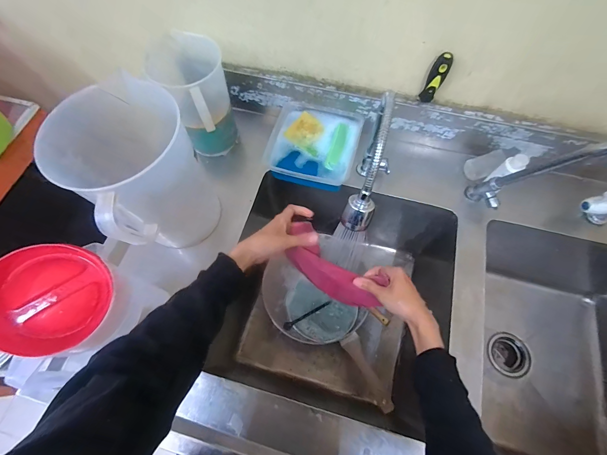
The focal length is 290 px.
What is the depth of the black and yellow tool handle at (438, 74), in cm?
56.6
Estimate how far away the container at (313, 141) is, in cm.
68.3
